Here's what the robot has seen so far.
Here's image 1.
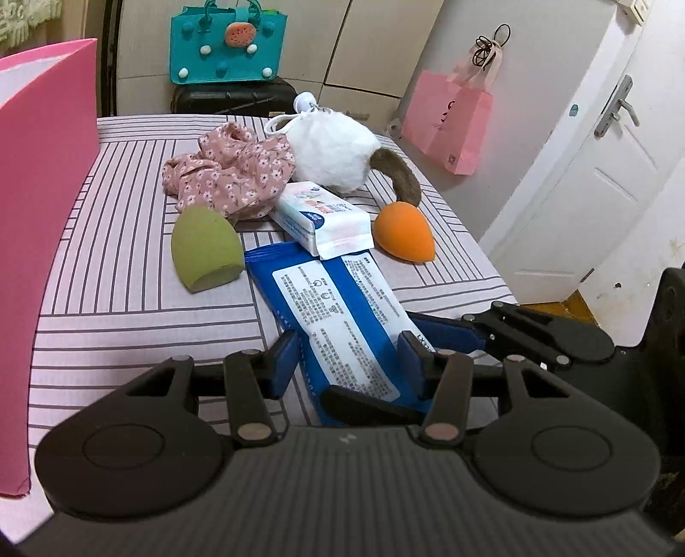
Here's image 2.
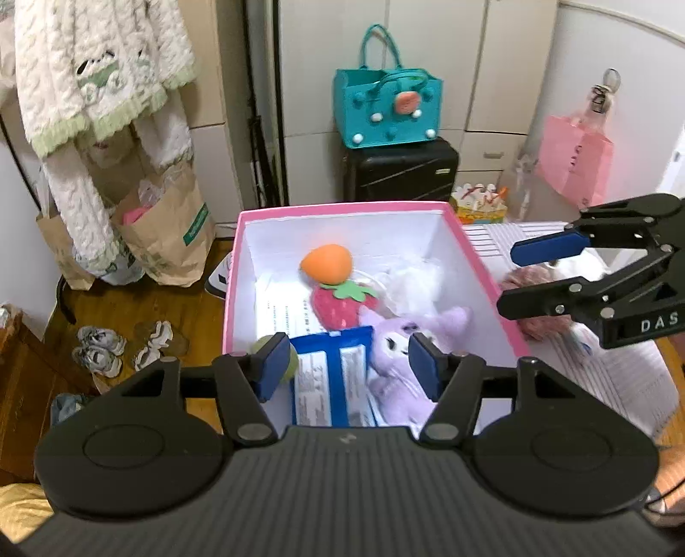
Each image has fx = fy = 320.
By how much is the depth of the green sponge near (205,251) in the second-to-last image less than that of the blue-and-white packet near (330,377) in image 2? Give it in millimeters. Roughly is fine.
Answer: 116 millimeters
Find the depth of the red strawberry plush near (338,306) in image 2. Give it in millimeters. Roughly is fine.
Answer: About 305 millimeters
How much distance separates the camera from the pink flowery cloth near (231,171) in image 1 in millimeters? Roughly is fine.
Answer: About 179 millimeters
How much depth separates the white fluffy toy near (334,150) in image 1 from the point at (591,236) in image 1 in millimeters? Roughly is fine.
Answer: About 788 millimeters
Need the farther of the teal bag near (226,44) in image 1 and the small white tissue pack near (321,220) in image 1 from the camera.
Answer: The teal bag
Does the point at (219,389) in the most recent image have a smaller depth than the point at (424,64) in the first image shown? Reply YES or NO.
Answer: YES
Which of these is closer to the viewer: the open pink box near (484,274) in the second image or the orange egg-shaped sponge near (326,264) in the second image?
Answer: The open pink box
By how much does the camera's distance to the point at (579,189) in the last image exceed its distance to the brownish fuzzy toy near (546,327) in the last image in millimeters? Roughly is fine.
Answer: About 547 millimeters
